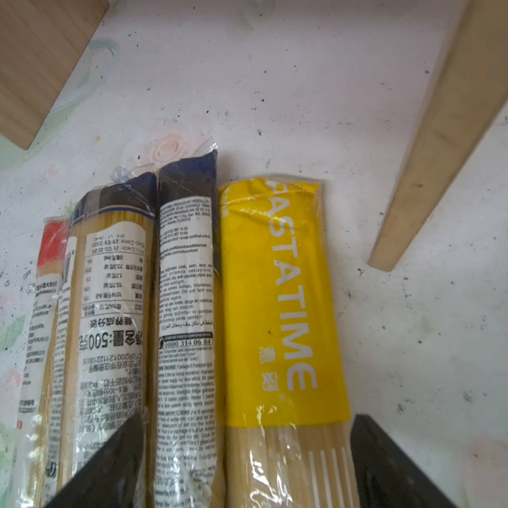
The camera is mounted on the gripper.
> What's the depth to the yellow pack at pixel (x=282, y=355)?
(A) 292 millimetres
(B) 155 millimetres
B
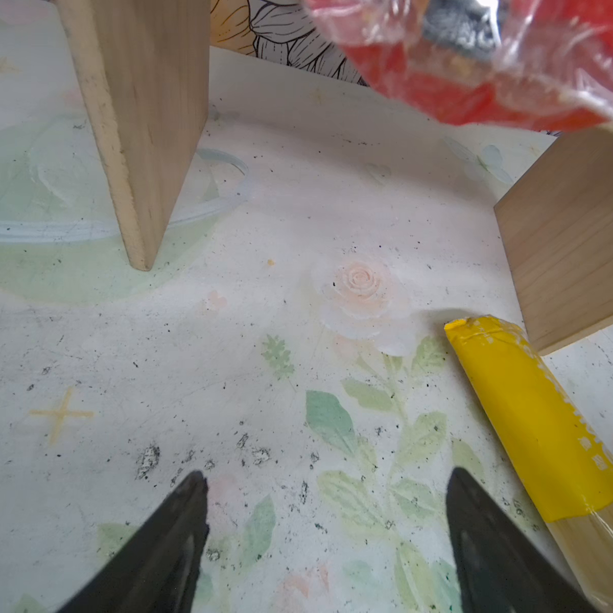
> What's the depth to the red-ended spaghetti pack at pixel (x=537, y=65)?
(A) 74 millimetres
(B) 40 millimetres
A
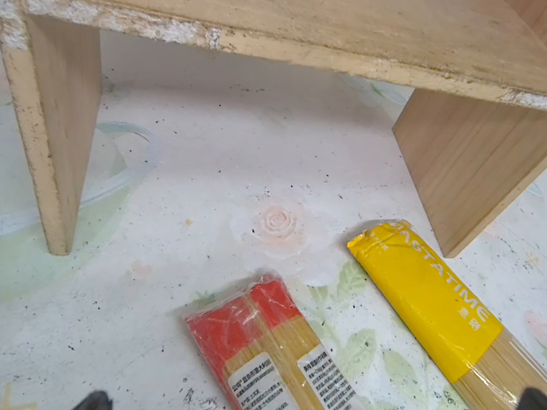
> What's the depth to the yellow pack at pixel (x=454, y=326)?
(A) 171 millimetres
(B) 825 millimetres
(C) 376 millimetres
C
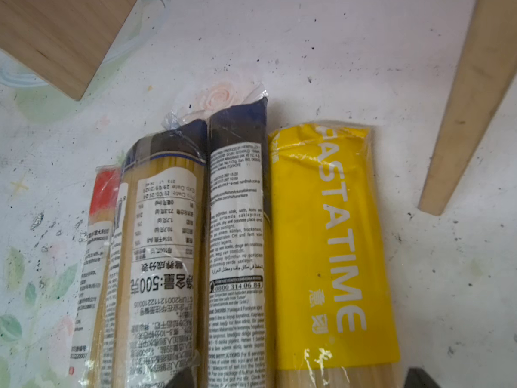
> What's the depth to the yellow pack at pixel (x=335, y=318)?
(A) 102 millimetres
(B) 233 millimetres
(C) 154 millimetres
C
